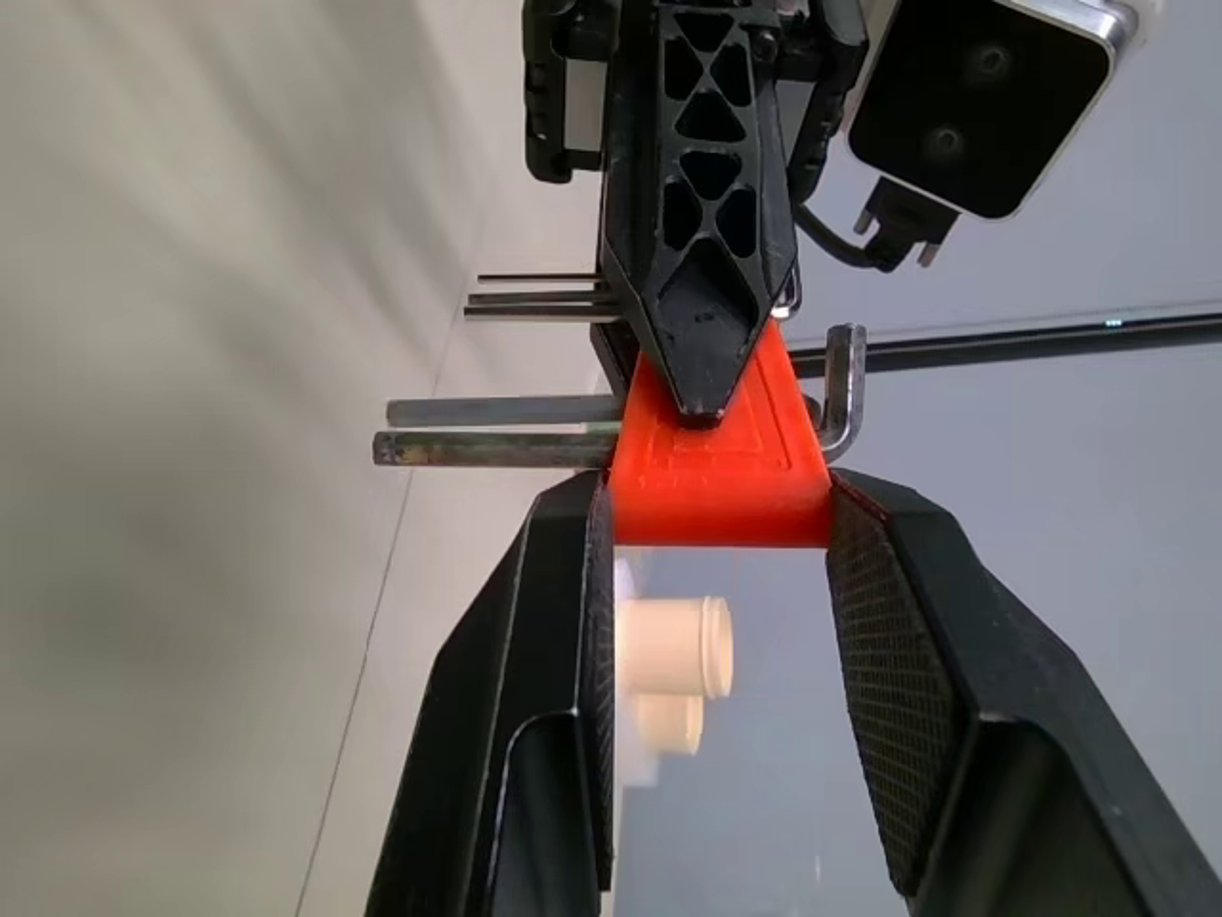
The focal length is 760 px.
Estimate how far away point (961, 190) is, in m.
0.154
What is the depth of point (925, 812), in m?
0.063
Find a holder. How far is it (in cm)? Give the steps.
Pixel: (716, 469)
Endpoints: (621, 433), (816, 433)
Size in pixels = 816 - 621 = 195 px
Physical size ≈ 2.5 cm
Depth = focal length * physical size / size in pixels = 760 * 2.5 / 195 = 9.7 cm
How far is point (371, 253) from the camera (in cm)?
24.4
